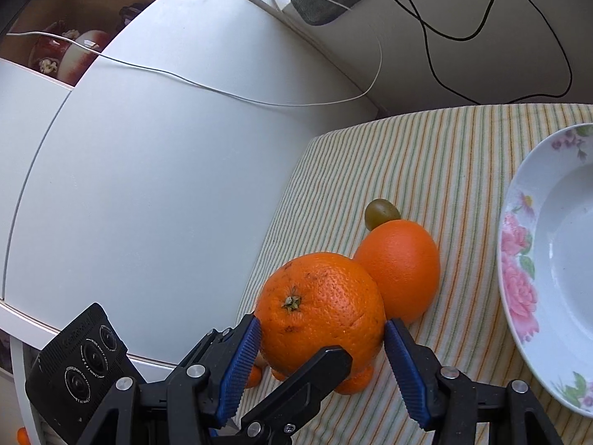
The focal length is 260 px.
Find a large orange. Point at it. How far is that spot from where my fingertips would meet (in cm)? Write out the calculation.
Where the fingertips would meet: at (321, 328), depth ≈ 12.9 cm
Large orange: at (397, 253), depth ≈ 14.7 cm
Ahead = object depth - fingertip depth = 14.7 - 12.9 = 1.8 cm
Right of the fingertips ≈ 4.5 cm
Down from the fingertips ≈ -3.9 cm
Distance = √(ahead² + right² + down²) = √(1.8² + 4.5² + (-3.9)²) = 6.2 cm
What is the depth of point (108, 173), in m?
0.23
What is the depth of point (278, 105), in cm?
36.1
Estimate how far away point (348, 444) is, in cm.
16.4
